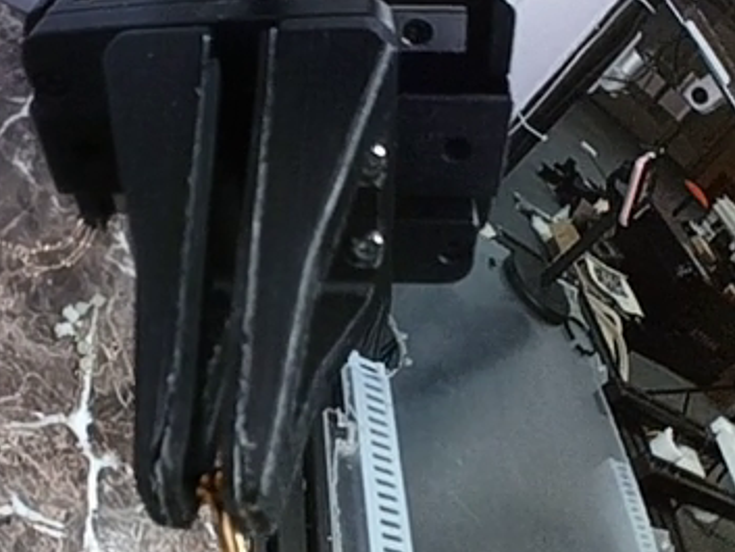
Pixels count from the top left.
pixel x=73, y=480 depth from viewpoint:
13.3 inches
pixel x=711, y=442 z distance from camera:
37.7 inches
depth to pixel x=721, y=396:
149.1 inches
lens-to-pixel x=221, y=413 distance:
3.8 inches
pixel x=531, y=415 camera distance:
27.6 inches
